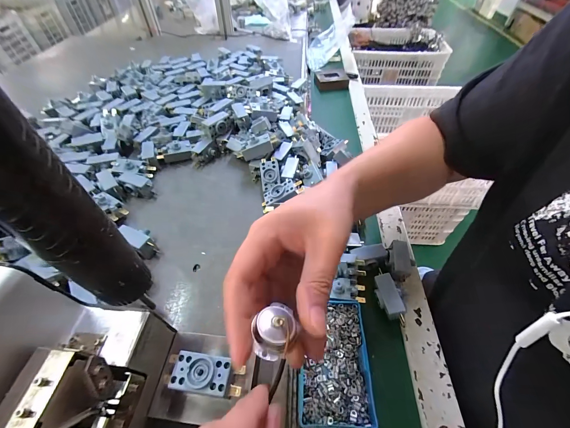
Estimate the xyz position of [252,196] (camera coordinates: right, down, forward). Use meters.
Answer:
(-0.049, -0.027, 0.389)

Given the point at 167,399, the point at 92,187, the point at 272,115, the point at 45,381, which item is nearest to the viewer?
the point at 45,381

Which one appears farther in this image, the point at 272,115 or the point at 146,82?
the point at 146,82

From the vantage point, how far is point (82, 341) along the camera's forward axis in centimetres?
19.3

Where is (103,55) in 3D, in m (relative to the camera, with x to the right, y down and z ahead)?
(-0.526, -0.459, 0.742)

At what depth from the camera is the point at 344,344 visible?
0.924ft

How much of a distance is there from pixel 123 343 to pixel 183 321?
90mm

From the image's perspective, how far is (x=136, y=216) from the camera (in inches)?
14.66

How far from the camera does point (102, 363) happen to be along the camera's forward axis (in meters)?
0.175

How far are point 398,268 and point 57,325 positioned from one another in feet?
1.104

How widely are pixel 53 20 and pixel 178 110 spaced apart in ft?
6.592

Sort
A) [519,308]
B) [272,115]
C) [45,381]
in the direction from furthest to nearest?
[272,115] → [519,308] → [45,381]

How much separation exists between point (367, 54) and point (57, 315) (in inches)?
56.47

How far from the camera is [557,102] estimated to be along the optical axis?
7.38 inches

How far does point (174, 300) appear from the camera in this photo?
29.5 centimetres

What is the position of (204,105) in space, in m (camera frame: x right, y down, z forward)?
(-0.162, -0.218, 0.514)

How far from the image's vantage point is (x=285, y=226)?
170mm

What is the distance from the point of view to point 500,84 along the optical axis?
236 mm

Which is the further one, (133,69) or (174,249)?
(133,69)

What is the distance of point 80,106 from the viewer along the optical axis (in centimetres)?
51.8

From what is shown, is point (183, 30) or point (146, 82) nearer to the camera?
point (146, 82)

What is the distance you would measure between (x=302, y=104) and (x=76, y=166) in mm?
408

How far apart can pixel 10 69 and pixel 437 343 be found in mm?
2317
